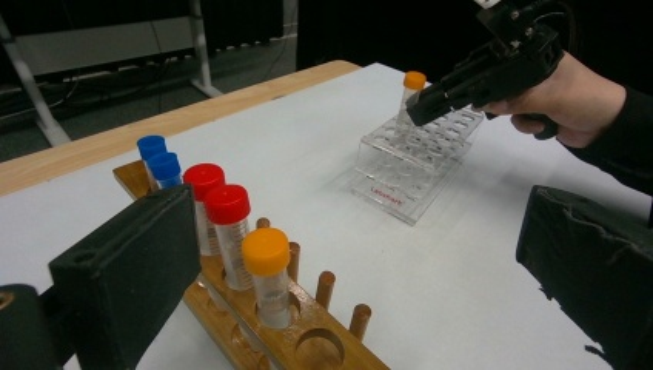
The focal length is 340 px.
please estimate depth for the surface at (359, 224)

34.2 centimeters

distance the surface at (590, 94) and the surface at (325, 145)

28.2 centimeters

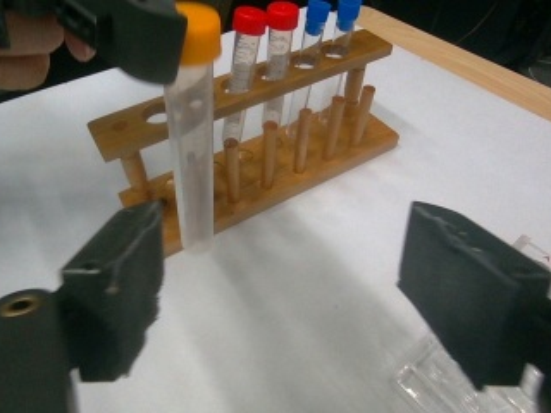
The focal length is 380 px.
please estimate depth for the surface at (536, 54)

145.4 centimeters

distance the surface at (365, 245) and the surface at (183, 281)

13.5 centimeters

